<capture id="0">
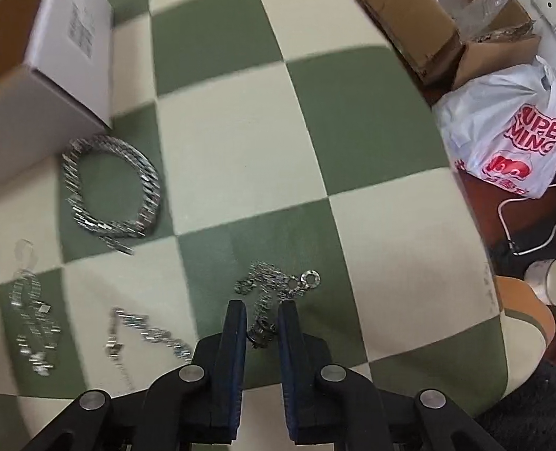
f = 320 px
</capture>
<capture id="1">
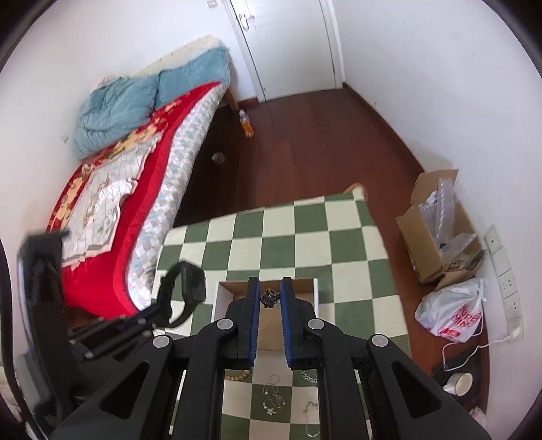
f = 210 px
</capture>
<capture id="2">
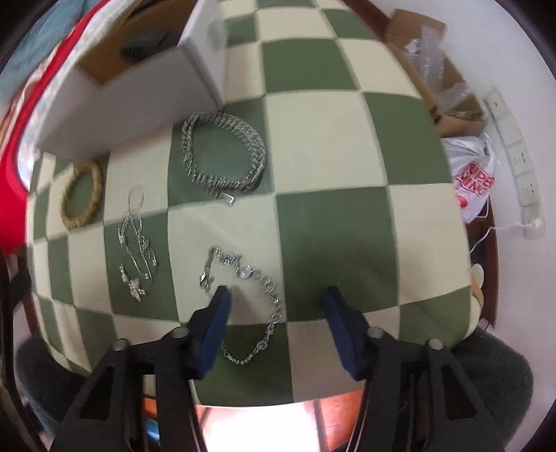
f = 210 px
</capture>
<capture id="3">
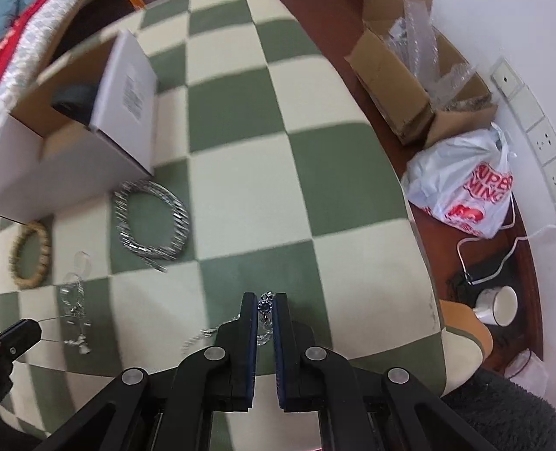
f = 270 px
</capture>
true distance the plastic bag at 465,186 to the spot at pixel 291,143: 470 mm
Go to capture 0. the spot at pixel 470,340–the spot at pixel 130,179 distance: 193 mm
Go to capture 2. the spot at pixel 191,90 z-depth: 107 mm
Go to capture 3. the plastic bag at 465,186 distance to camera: 454 mm
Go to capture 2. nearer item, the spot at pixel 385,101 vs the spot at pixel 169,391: the spot at pixel 169,391
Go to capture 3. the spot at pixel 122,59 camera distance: 143 mm
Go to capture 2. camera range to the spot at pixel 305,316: 124 mm
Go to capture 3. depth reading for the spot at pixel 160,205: 179 mm
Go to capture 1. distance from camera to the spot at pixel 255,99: 1929 mm
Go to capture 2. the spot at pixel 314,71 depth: 133 mm
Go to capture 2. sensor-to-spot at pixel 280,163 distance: 131 mm
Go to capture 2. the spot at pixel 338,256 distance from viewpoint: 125 mm
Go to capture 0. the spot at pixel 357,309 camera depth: 140 mm
